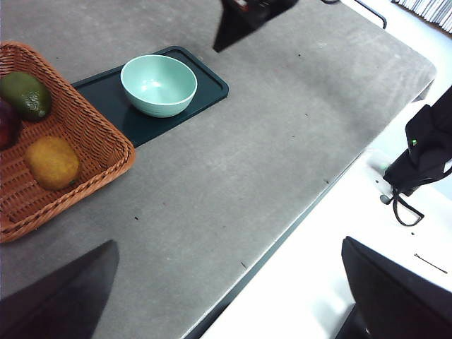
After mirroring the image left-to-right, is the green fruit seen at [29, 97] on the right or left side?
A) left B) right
B
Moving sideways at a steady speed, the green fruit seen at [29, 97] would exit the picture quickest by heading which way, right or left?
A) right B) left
B
